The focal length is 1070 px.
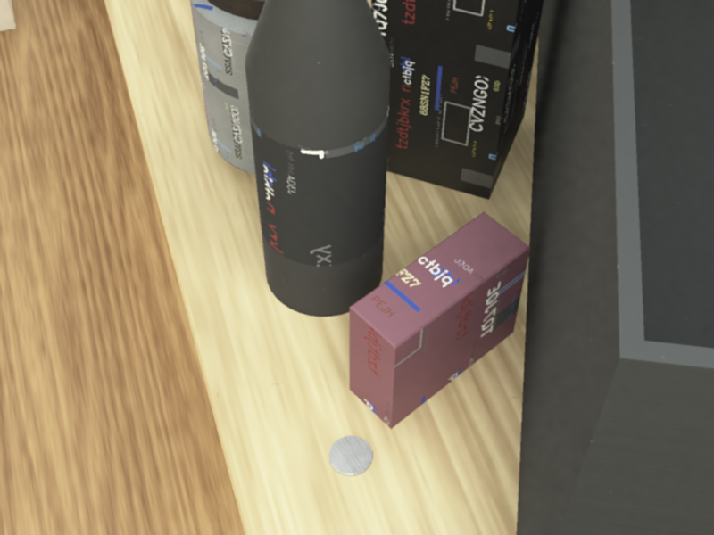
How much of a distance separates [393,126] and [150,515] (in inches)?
29.70

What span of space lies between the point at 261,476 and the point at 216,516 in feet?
2.436

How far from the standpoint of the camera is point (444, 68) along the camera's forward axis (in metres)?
0.520

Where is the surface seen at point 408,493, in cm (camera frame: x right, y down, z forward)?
(2.2, 9.9, 46.7)

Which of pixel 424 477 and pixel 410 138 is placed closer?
pixel 424 477

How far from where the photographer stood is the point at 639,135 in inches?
23.86

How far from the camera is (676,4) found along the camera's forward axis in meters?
0.682

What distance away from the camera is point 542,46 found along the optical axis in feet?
2.047

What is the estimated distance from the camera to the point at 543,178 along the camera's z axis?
0.511 meters

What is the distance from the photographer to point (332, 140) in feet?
1.427

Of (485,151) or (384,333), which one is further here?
(485,151)

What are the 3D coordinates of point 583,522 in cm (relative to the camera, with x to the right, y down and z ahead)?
(6.6, 7.5, 31.2)

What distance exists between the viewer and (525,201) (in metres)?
0.577

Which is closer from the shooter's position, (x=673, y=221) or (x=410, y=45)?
(x=410, y=45)

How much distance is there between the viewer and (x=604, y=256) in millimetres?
288

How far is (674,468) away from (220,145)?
0.361 meters

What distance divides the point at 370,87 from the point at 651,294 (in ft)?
0.649
